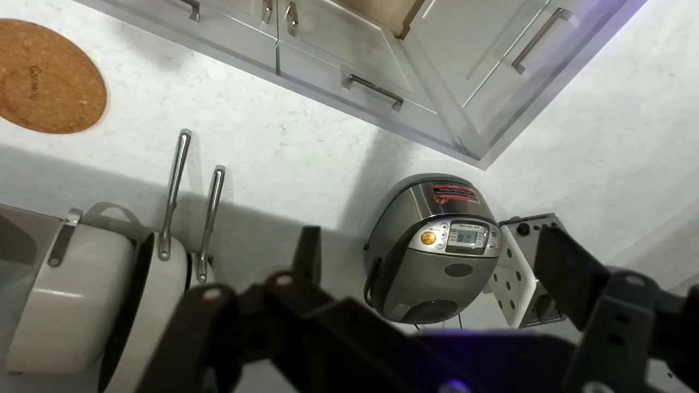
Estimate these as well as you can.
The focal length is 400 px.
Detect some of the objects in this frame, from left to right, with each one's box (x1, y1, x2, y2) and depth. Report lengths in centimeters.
- round cork trivet: [0, 19, 106, 134]; 59.3 cm
- white pot: [6, 221, 133, 374]; 64.1 cm
- white cabinet: [78, 0, 645, 168]; 106.6 cm
- white frying pan: [98, 129, 191, 393]; 68.5 cm
- white frying pan: [188, 165, 226, 288]; 77.8 cm
- gray rice cooker: [364, 174, 502, 324]; 74.0 cm

